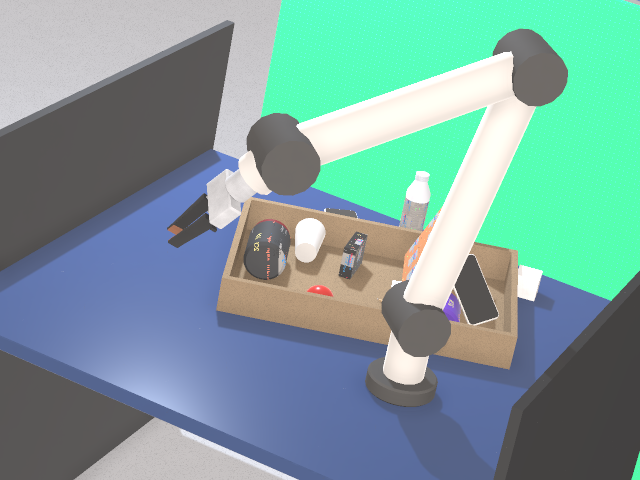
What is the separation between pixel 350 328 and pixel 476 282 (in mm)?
279

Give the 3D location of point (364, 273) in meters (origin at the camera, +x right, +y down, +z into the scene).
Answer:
(0.095, 0.071, 4.350)

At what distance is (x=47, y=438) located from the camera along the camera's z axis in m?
4.545

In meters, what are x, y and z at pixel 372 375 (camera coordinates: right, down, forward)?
(0.100, 0.259, 3.901)

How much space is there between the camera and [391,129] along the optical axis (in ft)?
11.635

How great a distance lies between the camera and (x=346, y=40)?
486.9cm

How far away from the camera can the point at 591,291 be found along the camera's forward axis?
479.4 cm

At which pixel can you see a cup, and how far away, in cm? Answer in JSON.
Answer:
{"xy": [308, 239], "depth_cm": 431.7}

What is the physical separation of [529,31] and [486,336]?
2.232 ft

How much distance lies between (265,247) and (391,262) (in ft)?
1.138

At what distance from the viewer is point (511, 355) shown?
4.077 meters

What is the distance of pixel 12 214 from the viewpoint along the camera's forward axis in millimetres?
4039

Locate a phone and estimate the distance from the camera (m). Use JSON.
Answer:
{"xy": [474, 294], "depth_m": 4.134}

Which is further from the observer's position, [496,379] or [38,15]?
[38,15]

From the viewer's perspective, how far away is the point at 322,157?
3.507 meters

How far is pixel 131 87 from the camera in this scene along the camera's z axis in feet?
14.148

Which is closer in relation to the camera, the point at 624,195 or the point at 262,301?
the point at 262,301

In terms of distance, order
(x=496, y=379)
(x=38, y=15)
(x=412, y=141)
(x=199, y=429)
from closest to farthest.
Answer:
(x=199, y=429) < (x=496, y=379) < (x=412, y=141) < (x=38, y=15)

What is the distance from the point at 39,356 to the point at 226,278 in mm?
437
